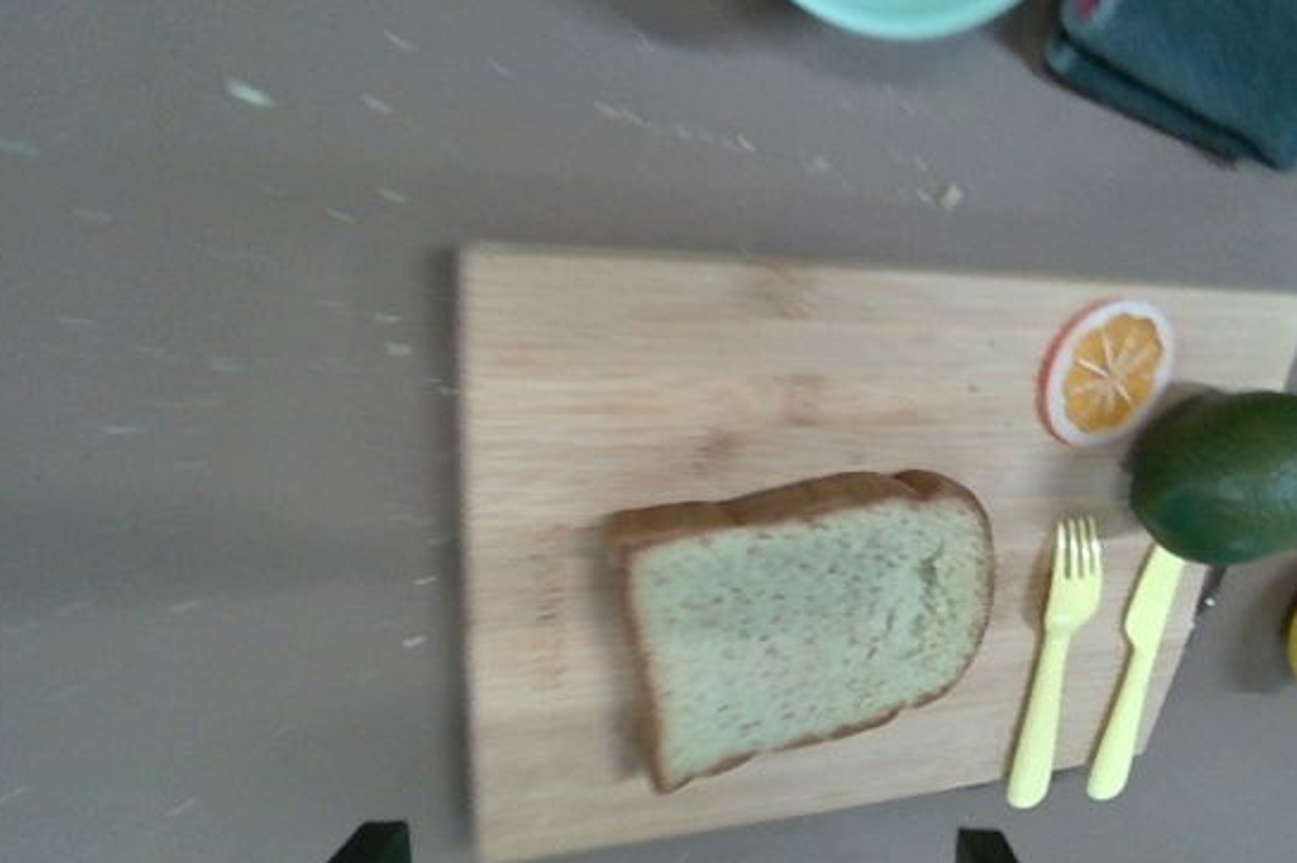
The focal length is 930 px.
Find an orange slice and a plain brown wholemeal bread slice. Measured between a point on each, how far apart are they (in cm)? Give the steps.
Orange slice: at (1109, 365), depth ~ 34.7 cm
Plain brown wholemeal bread slice: at (802, 611), depth ~ 33.8 cm
Offset across the image ~ 14.8 cm
Depth offset = 34.7 - 33.8 = 0.9 cm
Straight-line distance = sqrt(offset across the image**2 + depth offset**2) = sqrt(14.8**2 + 0.9**2) = 14.8 cm
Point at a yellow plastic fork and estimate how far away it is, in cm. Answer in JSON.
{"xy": [1076, 547], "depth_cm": 38.2}
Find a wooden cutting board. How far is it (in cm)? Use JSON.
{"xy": [628, 380], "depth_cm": 29.3}
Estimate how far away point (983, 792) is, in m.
0.461
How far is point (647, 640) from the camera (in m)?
0.321
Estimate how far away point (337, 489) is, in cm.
29.1
